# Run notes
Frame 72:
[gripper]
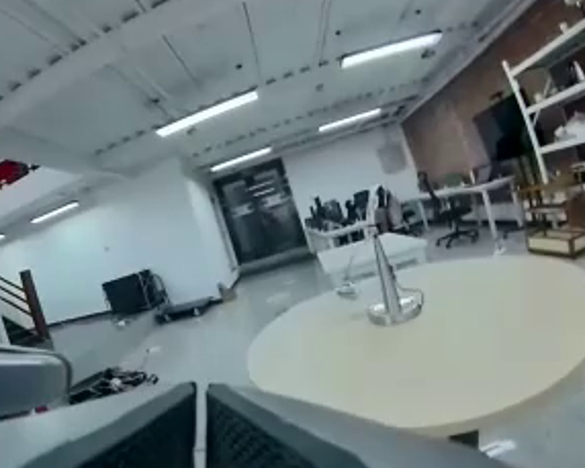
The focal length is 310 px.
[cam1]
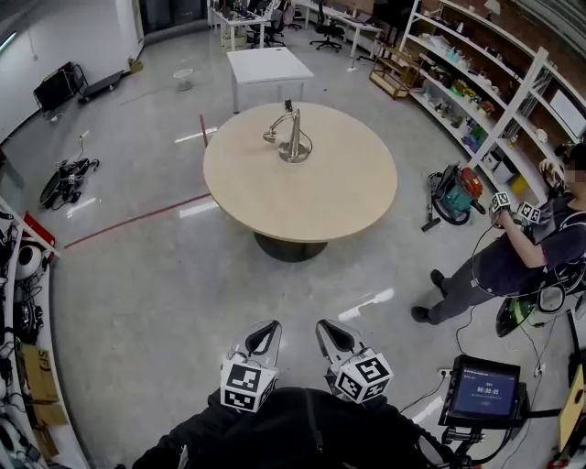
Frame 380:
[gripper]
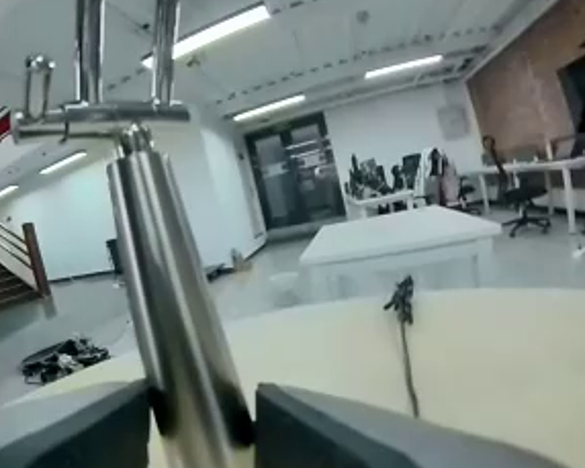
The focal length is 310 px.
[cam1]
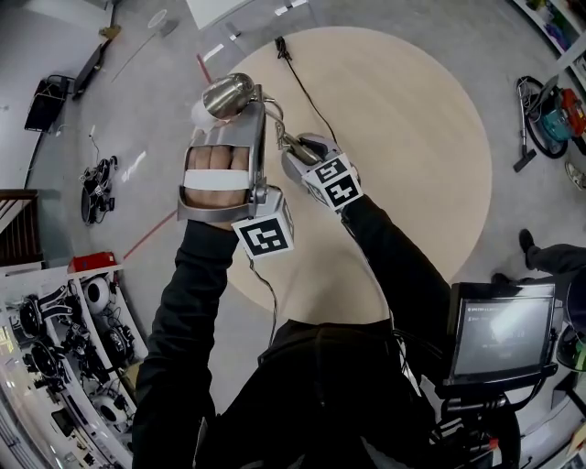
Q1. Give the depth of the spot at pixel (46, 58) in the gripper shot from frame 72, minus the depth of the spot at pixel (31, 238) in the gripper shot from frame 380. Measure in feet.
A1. -7.3 feet

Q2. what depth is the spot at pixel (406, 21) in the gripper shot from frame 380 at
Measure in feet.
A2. 13.1 feet

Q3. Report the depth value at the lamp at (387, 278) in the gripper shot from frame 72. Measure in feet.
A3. 3.0 feet

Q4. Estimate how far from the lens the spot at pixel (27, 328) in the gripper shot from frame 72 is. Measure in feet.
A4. 14.0 feet

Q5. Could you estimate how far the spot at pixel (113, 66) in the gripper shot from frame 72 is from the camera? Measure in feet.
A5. 8.0 feet

